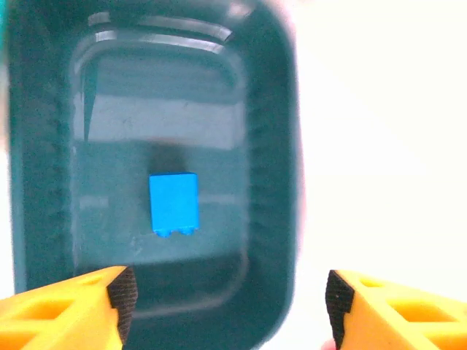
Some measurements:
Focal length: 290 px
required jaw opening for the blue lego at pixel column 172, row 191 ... 0.03m
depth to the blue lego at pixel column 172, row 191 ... 0.20m
